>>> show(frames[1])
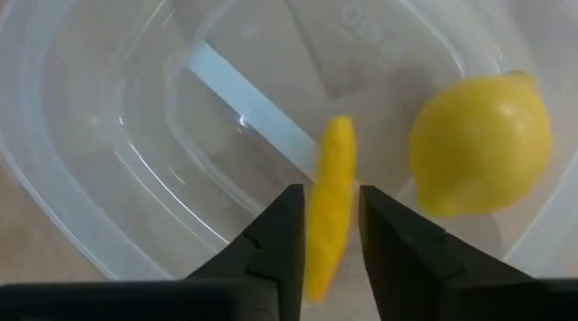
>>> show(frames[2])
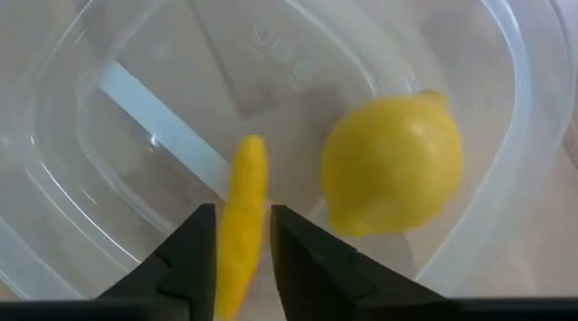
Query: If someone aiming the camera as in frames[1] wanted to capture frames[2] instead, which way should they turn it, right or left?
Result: Right
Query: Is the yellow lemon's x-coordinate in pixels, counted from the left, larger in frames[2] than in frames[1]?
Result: No
